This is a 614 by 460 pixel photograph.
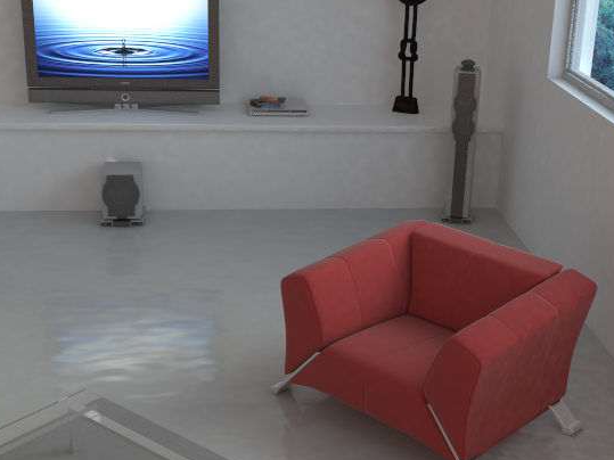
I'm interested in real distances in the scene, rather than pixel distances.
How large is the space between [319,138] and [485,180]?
4.31 ft

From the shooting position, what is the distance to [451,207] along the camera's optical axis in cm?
728

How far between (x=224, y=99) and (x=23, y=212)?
170cm

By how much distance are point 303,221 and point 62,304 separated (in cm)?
200

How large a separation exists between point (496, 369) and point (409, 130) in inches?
138

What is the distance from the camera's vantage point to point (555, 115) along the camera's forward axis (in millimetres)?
6252

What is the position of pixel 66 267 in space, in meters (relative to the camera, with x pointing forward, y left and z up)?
(6.41, 1.48, -0.23)

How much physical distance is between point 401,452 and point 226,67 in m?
4.06

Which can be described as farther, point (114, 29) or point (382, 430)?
point (114, 29)

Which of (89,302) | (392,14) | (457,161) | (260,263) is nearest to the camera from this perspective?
(89,302)

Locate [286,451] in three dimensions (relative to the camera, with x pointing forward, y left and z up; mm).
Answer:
(4484, 88, -978)

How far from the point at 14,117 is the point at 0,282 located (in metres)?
1.54

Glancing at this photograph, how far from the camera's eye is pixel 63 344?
5.43 meters

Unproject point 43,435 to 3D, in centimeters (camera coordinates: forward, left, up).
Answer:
(405, 103, -81)

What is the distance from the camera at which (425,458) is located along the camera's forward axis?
4.44 meters

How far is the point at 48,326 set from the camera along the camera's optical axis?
5.63 metres

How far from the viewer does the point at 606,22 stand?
573 centimetres

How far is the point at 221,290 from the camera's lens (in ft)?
20.0

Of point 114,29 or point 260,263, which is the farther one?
point 114,29

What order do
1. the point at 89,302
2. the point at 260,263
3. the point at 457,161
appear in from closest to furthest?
the point at 89,302 → the point at 260,263 → the point at 457,161

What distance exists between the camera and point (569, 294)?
174 inches

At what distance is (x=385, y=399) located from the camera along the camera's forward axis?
4.34 m

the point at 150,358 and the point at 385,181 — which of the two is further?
the point at 385,181
